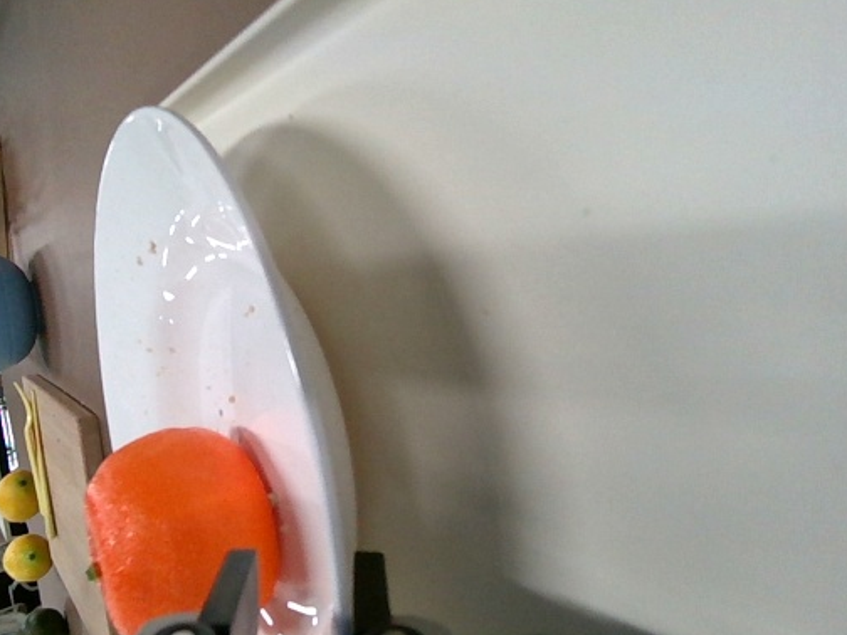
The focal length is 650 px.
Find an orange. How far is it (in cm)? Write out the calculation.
Pixel: (177, 523)
Edge pixels: (90, 550), (271, 502)
Apparent size = √((271 - 90)² + (550 - 502)²) = 187 px
Physical size ≈ 6.0 cm
Distance from the camera = focal length · physical size / apparent size = 650 · 6.0 / 187 = 20.9 cm
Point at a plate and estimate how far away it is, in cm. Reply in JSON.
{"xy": [195, 320], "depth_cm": 26.3}
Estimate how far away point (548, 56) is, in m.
0.12
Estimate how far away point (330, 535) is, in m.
0.13
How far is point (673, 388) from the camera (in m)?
0.11
